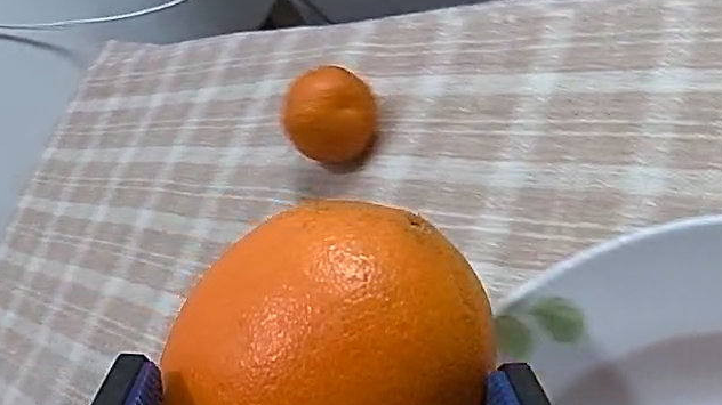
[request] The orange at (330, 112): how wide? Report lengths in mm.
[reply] 37
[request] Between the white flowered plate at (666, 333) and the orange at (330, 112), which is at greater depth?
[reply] orange
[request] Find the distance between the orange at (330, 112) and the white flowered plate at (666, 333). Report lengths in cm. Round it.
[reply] 15
